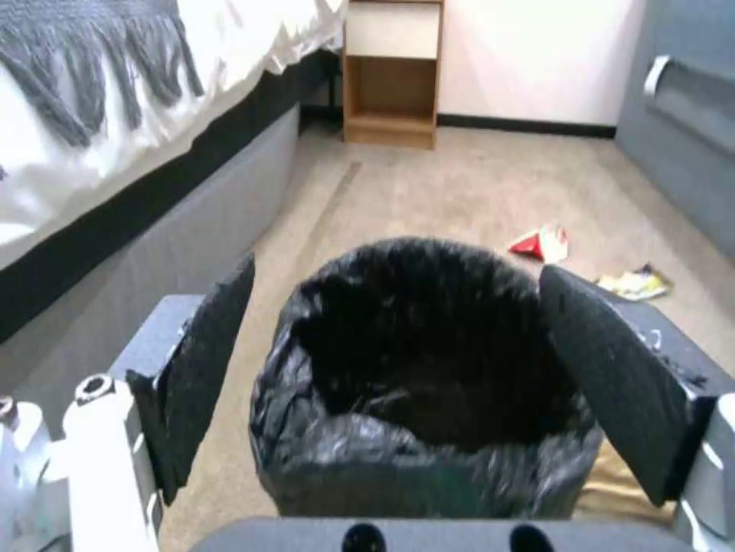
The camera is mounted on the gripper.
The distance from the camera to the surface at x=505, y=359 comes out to 41.2 cm.
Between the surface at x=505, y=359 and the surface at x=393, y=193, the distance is 90.3 cm.
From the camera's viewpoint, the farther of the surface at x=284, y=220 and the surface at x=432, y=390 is the surface at x=284, y=220.
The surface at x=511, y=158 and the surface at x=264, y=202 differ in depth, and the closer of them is the surface at x=264, y=202.
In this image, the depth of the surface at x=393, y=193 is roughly 126.9 cm.
